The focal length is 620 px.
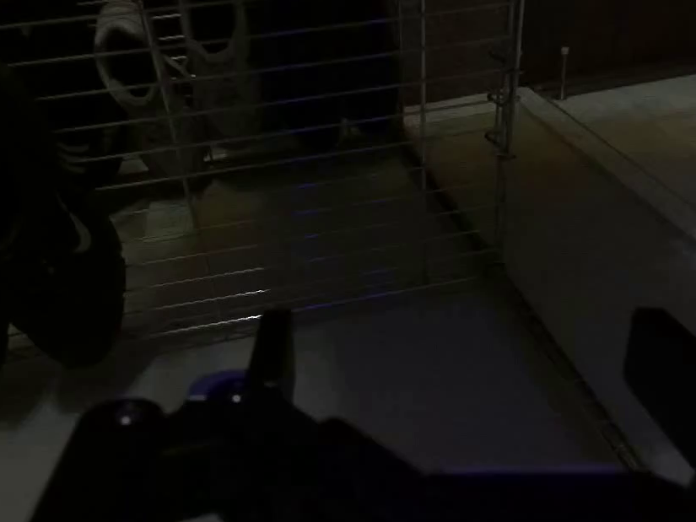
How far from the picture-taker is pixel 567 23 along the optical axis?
1.195m

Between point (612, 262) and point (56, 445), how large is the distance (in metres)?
0.654

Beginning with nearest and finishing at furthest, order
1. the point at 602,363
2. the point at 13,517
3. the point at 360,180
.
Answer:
the point at 13,517 < the point at 602,363 < the point at 360,180

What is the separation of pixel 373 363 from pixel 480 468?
6.38 inches

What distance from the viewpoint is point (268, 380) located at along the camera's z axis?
0.125 metres

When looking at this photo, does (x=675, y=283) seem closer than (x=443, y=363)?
No

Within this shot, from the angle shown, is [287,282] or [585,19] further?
[585,19]

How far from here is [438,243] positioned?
82.4 cm

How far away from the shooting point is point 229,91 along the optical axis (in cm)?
93.9

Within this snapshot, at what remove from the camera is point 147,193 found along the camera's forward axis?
1016 mm

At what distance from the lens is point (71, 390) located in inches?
25.79

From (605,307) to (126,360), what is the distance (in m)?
0.538

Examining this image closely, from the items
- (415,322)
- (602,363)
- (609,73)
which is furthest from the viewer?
(609,73)

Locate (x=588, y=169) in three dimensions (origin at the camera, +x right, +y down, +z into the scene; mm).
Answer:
(370, -140, 958)

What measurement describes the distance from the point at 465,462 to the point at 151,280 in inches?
18.72

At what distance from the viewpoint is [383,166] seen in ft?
3.397

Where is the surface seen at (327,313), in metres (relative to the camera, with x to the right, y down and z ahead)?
(-0.024, 0.062, 0.725)

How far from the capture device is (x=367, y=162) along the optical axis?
41.41 inches

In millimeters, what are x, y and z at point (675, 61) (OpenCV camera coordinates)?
(680, -413, 1300)

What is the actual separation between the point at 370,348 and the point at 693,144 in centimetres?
68.7

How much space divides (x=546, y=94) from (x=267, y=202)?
0.626 meters

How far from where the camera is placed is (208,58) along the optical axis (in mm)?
871

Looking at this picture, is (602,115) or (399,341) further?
(602,115)
